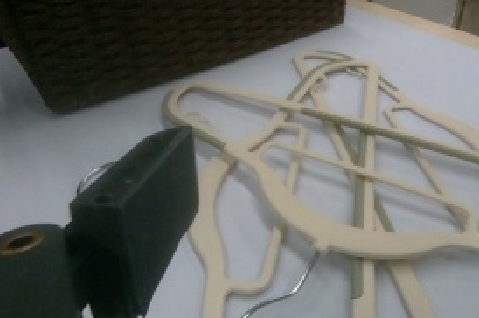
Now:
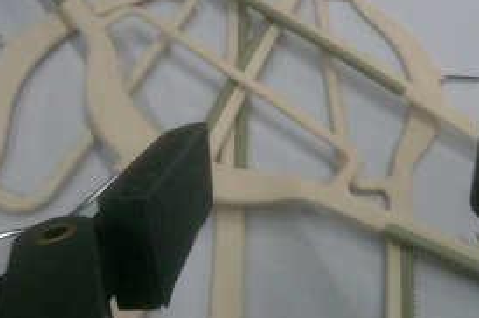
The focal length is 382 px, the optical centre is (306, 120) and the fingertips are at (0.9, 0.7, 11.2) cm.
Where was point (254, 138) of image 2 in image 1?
[391, 215]
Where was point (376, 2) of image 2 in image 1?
[428, 106]
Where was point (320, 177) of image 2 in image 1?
[452, 230]
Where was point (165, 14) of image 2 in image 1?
[288, 143]
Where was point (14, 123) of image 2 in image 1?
[222, 234]
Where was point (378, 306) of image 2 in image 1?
out of view
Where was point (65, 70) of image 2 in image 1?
[236, 194]
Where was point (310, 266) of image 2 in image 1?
[475, 295]
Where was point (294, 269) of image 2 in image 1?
[465, 300]
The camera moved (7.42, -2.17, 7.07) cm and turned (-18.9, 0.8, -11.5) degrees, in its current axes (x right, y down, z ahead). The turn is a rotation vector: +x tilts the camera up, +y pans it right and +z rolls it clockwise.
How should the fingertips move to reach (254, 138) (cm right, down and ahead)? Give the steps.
In image 1: (391, 215)
Lens distortion: small
Without the rotation = (391, 215) rotated by (18.9, -0.8, 11.5) degrees = (375, 102)
Disparity in x = 375 − 254 = 121 px
Pixels from centre = 375 − 306 = 69 px
Depth = (focal length × move right − pixels from centre × move ahead) / disparity = (382 × 7.42 − 69 × 7.07) / 121 = (2834.44 − 487.83) / 121 = 2346.61 / 121 = 19.4 cm
Right of the camera = (x − centre x) × depth / focal length = (254 − 306) × 19.4 / 382 = -2.6 cm
Down from the camera = (y − centre y) × depth / focal length = (138 − 120) × 19.4 / 382 = 0.9 cm
Offset = (right, down, depth) − fingertips = (-2.6, 0.9, 19.4) − (0.9, 0.7, 11.2) = (-3.5, 0.2, 8.2) cm
Between the fingers? no
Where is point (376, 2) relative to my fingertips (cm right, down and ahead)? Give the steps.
In image 1: (428, 106)
Lens distortion: small
Without the rotation = (428, 106) rotated by (18.9, -0.8, 11.5) degrees = (443, 1)
Disparity in x = 443 − 376 = 67 px
Pixels from centre = 443 − 306 = 137 px
Depth = (focal length × move right − pixels from centre × move ahead) / disparity = (382 × 7.42 − 137 × 7.07) / 67 = (2834.44 − 968.59) / 67 = 1865.85 / 67 = 27.8 cm
Right of the camera = (x − centre x) × depth / focal length = (376 − 306) × 27.8 / 382 = 5.1 cm
Down from the camera = (y − centre y) × depth / focal length = (2 − 120) × 27.8 / 382 = -8.6 cm
Offset = (right, down, depth) − fingertips = (5.1, -8.6, 27.8) − (0.9, 0.7, 11.2) = (4.2, -9.3, 16.6) cm
Between the fingers? no
